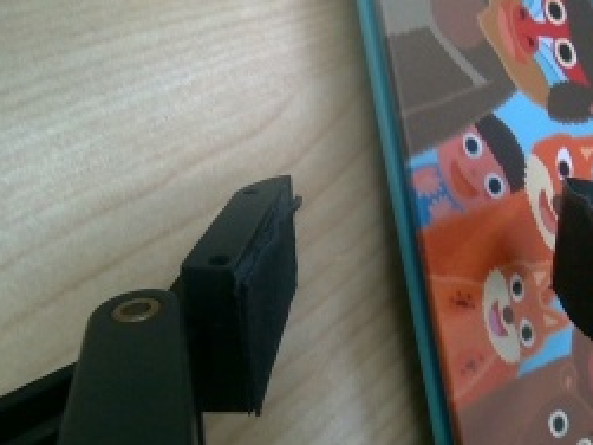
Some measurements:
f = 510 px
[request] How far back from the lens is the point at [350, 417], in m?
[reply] Somewhere near 0.111 m.
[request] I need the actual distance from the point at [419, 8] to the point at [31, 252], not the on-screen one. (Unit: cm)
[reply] Close to 8.4 cm.
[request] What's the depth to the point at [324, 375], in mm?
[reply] 110 mm, roughly.
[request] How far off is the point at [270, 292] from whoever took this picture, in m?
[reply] The point at [270, 292] sits about 0.078 m away.
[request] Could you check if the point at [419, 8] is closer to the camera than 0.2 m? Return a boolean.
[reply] True
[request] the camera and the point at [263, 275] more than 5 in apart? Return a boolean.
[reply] False
